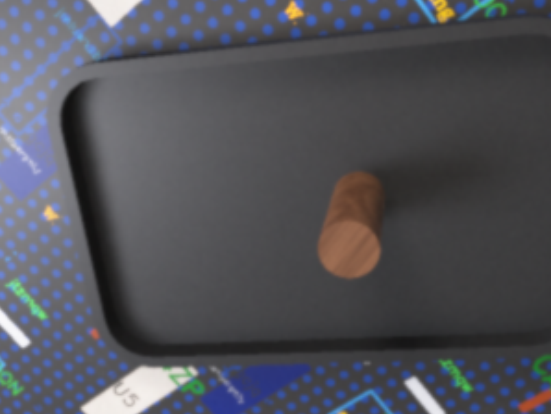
(1) From the camera's point of view, which is nearer: the cylinder at [354, 226] or the tray at [265, 158]?
Solution: Pretty sure it's the cylinder.
(2) How distant is the tray at [265, 158] from the cylinder at [354, 226]?
Solution: Looks like 8.6 cm.
(3) Point [108, 69] — depth?
Solution: That's 37.3 cm.
(4) How far from the camera would you say point [413, 167] is?
Solution: About 37.9 cm from the camera.
(5) distance from camera to point [531, 135]?
Solution: 36.5 cm or so.
(6) How much distance separates the camera from point [429, 117]?
Solution: About 37.0 cm from the camera.
(7) At what distance from the camera does point [176, 21] appear?
Solution: Looks like 37.8 cm.
